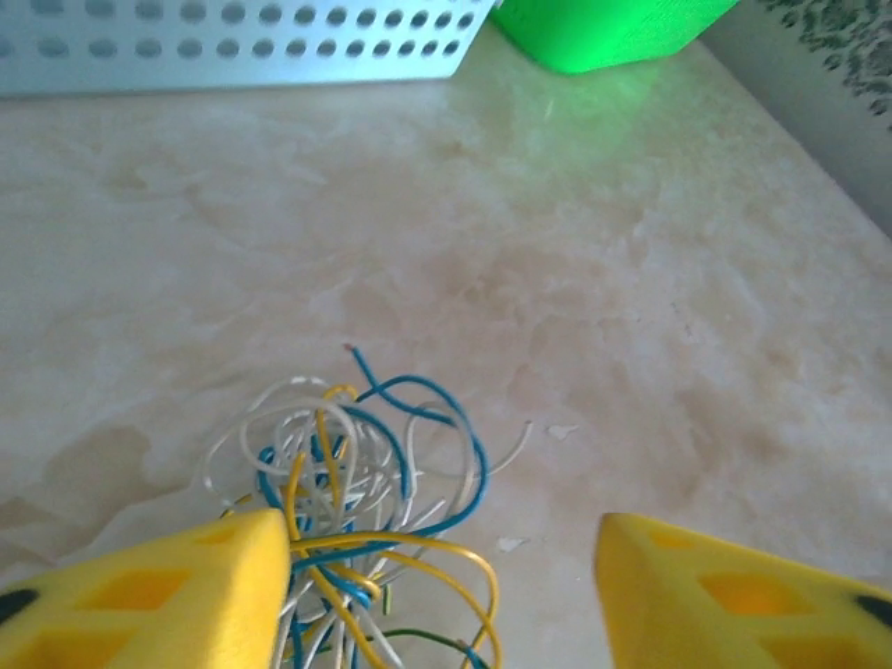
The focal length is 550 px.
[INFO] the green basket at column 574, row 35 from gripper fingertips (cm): 33
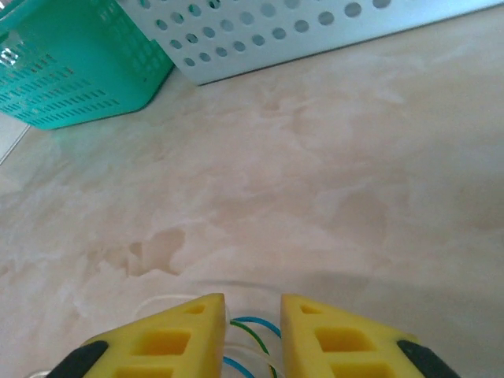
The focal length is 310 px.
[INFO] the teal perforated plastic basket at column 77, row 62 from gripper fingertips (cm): 22
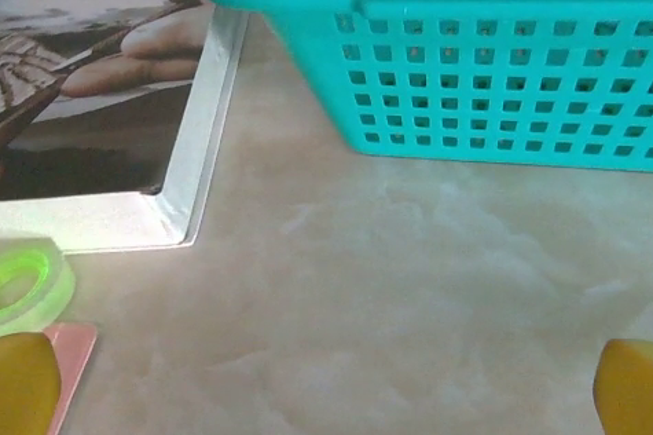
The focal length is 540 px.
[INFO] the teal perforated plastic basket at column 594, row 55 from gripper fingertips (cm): 13
